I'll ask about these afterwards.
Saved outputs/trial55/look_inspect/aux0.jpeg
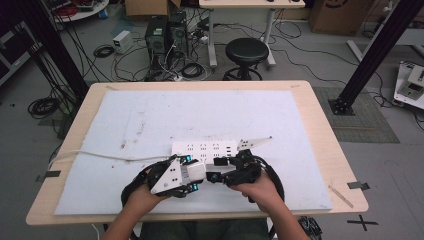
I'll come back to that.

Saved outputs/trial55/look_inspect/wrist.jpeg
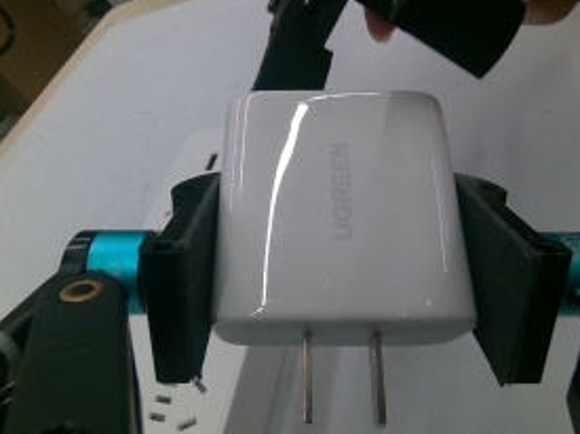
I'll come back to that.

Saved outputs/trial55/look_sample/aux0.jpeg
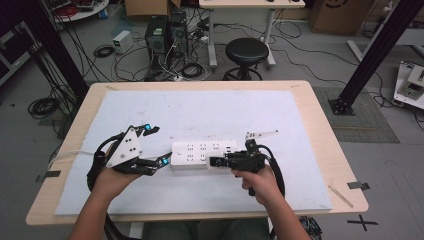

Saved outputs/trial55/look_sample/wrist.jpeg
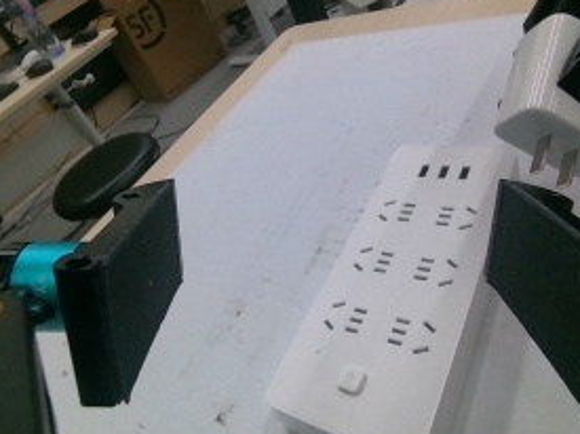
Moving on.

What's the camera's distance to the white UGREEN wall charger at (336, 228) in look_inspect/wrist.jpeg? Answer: 7.8 cm
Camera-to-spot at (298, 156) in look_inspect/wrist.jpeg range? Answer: 8.5 cm
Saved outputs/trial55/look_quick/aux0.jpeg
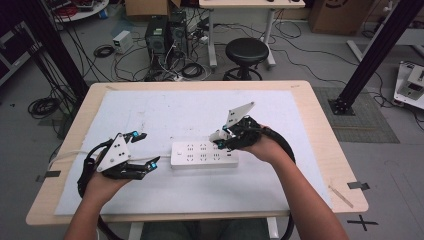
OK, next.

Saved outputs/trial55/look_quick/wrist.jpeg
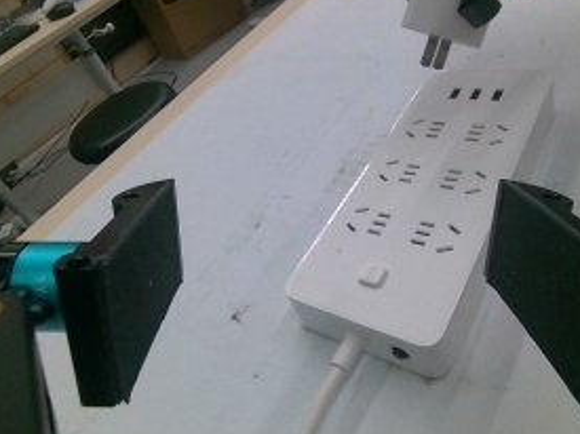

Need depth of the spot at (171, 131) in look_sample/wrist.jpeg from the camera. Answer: 223.8 cm
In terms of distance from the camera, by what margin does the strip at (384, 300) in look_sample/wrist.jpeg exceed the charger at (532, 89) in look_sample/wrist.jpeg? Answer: 8.3 cm
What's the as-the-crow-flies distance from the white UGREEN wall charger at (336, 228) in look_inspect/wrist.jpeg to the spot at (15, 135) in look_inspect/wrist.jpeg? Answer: 56.8 cm
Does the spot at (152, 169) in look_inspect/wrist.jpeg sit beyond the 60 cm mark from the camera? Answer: No
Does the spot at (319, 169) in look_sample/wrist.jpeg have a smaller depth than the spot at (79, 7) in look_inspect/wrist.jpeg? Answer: Yes
